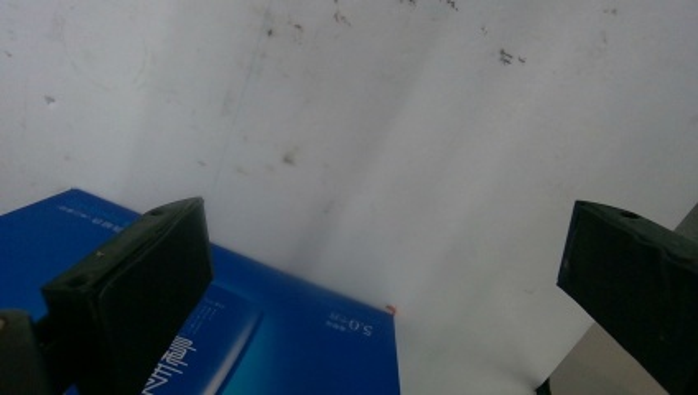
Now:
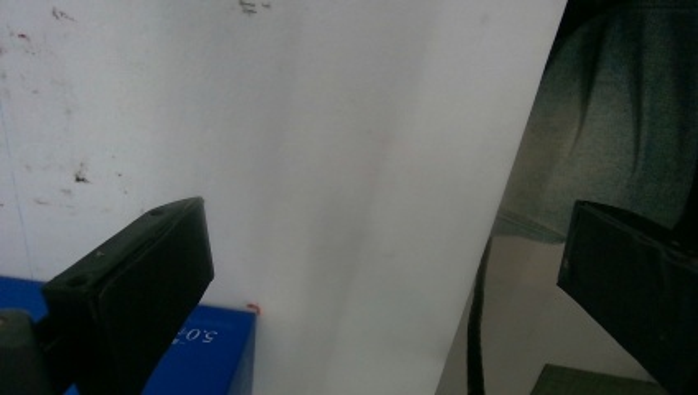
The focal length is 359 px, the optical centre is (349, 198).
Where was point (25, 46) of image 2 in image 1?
[295, 36]
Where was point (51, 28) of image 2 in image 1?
[327, 27]
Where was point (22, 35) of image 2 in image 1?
[298, 26]
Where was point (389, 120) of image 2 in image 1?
[579, 181]
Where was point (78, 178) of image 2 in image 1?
[286, 159]
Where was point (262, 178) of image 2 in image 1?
[451, 201]
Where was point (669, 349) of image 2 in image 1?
on the gripper
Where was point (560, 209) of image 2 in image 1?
hidden
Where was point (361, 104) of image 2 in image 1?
[562, 162]
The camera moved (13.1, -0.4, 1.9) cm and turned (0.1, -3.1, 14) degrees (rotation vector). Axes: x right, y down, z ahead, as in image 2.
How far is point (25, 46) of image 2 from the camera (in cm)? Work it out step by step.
In image 1: (295, 36)
Lens distortion: small
Corrected for the turn = (295, 36) rotated by (-0.1, 3.1, -14) degrees = (278, 54)
Parallax in x = 278 - 25 = 253 px
Pixels from centre = 278 - 349 = -71 px
Depth = (focal length · move right - pixels from centre · move ahead) / parallax = (359 · 13.1 - (-71) · 1.9) / 253 = (4702.9 - (-134.9)) / 253 = 4837.8 / 253 = 19.1 cm
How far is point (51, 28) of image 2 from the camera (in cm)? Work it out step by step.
In image 1: (327, 27)
Lens distortion: small
Corrected for the turn = (327, 27) rotated by (-0.1, 3.1, -14) degrees = (306, 37)
Parallax in x = 306 - 51 = 255 px
Pixels from centre = 306 - 349 = -43 px
Depth = (focal length · move right - pixels from centre · move ahead) / parallax = (359 · 13.1 - (-43) · 1.9) / 255 = (4702.9 - (-81.7)) / 255 = 4784.6 / 255 = 18.8 cm
